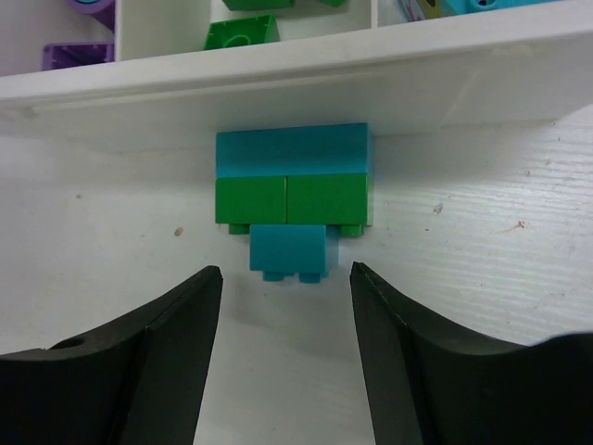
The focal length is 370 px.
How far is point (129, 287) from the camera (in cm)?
20.2
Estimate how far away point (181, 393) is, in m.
0.099
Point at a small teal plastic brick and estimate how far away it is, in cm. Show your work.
Position in the image: (284, 250)
Opposite edges: (294, 225), (294, 273)
Apparent span = 273 - 225 = 48 px
Real span ≈ 1.9 cm
Depth = focal length · real span / apparent span = 370 · 1.9 / 48 = 14.6 cm
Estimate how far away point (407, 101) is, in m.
0.113
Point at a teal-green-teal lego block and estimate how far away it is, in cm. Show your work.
Position in the image: (247, 201)
Opposite edges: (250, 178), (251, 223)
Apparent span = √((251 - 250)² + (223 - 178)²) = 45 px
Real span ≈ 1.9 cm
Depth = focal length · real span / apparent span = 370 · 1.9 / 45 = 15.6 cm
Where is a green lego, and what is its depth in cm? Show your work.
Position in the image: (258, 30)
Opposite edges: (207, 37), (276, 27)
Apparent span = √((276 - 207)² + (37 - 27)²) = 70 px
Real span ≈ 3.3 cm
Depth = focal length · real span / apparent span = 370 · 3.3 / 70 = 17.4 cm
